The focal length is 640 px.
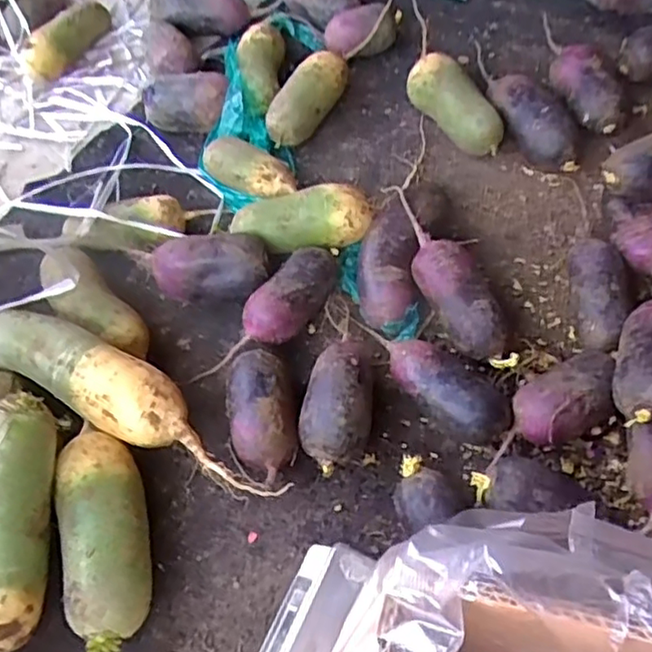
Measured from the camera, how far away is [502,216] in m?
0.71

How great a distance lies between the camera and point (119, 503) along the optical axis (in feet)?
1.72

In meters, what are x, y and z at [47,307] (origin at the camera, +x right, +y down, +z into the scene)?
(-0.282, -0.019, 0.646)

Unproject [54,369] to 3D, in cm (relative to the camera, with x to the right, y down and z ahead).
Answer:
(-23.7, 3.8, 55.6)

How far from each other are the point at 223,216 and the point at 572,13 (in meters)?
0.52

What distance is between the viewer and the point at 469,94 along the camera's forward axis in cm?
70.9

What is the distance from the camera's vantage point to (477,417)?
558 mm

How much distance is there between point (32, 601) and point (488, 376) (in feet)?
1.46

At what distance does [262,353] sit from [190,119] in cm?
33.0

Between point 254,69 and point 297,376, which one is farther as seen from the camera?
point 254,69

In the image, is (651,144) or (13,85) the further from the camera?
(13,85)

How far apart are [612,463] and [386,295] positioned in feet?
0.84

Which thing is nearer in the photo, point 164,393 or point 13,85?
point 164,393

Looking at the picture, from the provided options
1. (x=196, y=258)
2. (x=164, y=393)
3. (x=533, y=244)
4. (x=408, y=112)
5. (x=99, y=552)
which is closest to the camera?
(x=99, y=552)

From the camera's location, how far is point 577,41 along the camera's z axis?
755 millimetres

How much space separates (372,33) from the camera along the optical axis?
76.0 centimetres

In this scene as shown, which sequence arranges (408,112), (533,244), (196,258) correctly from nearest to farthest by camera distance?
(196,258) < (533,244) < (408,112)

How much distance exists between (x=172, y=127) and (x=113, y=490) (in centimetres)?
44.6

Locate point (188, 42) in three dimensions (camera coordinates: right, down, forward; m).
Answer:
(-0.172, -0.354, 0.798)

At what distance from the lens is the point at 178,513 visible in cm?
57.7

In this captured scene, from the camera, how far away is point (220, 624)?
533 mm

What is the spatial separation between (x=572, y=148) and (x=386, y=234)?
22.6 centimetres

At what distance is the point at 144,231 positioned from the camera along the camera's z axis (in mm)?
661
